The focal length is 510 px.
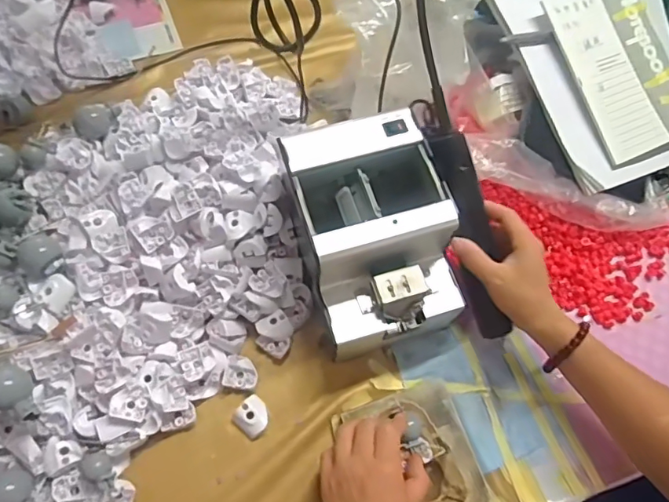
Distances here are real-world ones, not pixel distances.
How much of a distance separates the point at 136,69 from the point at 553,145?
0.525m

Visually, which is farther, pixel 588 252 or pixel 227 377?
pixel 588 252

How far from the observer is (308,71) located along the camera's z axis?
26.67 inches

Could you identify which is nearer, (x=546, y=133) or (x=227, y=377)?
(x=227, y=377)

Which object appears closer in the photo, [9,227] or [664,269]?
[9,227]

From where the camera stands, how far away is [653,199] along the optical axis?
1.957 ft

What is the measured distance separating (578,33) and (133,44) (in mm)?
558

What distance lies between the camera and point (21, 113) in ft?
1.972

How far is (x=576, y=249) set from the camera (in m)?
0.577

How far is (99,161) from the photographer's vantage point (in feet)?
1.865

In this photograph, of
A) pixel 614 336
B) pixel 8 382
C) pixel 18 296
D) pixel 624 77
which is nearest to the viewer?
pixel 8 382

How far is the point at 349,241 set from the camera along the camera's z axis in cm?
41.1

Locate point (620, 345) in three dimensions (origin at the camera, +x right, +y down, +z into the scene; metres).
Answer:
(0.310, 0.103, 0.550)

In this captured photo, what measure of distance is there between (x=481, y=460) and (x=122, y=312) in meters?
0.376

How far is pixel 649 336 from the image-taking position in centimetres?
55.8

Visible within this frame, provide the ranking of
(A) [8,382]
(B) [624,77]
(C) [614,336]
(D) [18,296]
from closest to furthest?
(A) [8,382] < (D) [18,296] < (C) [614,336] < (B) [624,77]

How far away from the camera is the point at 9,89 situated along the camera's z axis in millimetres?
630

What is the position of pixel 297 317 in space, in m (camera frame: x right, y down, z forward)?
(-0.038, 0.068, 0.518)

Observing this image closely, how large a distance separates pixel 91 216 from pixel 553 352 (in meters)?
0.459

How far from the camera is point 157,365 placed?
491 millimetres

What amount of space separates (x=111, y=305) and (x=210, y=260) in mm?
101

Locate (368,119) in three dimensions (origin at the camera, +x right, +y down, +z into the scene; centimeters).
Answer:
(3.1, -12.1, 46.7)

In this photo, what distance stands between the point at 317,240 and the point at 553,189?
30.2cm
